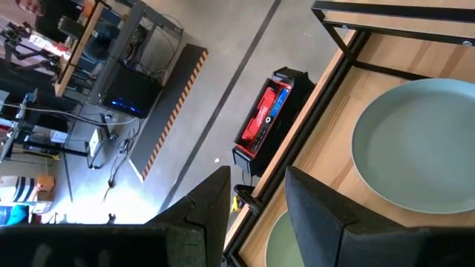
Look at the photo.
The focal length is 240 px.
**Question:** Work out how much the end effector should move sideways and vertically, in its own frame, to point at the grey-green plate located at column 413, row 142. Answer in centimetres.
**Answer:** right: 24.6 cm, then down: 7.4 cm

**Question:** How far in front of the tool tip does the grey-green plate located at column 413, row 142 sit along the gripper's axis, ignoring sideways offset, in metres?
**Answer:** 0.232 m

